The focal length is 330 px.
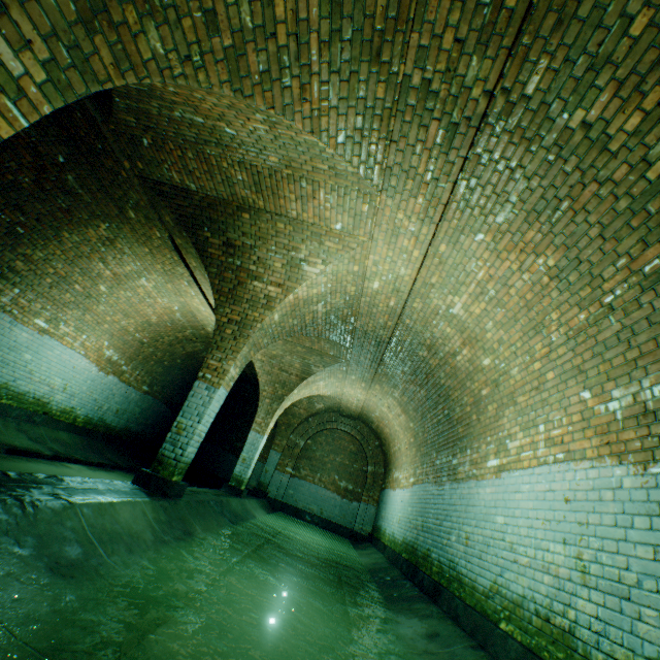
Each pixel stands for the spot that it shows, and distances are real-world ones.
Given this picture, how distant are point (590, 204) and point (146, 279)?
9.27m

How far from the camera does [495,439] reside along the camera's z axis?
4.92m

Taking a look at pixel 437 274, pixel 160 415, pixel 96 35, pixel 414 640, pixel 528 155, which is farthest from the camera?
pixel 160 415

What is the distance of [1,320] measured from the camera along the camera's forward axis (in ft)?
22.3

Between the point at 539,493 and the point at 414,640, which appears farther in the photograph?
the point at 414,640

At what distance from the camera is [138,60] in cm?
234

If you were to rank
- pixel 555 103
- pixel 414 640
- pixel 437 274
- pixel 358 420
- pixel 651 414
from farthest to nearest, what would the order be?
1. pixel 358 420
2. pixel 437 274
3. pixel 414 640
4. pixel 555 103
5. pixel 651 414

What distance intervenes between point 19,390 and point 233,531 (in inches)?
237

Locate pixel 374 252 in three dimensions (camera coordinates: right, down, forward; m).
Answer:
(0.70, -1.21, 5.14)

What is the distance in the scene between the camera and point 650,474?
2.41 metres

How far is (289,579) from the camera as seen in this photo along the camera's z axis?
17.3 ft

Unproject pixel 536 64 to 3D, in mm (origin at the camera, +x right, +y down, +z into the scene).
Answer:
(1688, -2167, 2693)

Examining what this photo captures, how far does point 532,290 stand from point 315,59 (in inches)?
132

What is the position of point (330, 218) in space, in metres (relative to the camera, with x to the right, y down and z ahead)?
(0.01, -1.69, 5.00)

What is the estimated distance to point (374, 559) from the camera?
8.82 meters

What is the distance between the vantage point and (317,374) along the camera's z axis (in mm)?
10469

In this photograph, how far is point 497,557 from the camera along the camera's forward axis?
4.03 metres

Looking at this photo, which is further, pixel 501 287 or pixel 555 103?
pixel 501 287

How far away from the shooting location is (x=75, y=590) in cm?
227

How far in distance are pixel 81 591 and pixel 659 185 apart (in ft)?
16.8

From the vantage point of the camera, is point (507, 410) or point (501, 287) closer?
point (501, 287)

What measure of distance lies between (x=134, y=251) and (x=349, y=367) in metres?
6.29

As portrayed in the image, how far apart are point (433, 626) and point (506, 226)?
16.5 feet
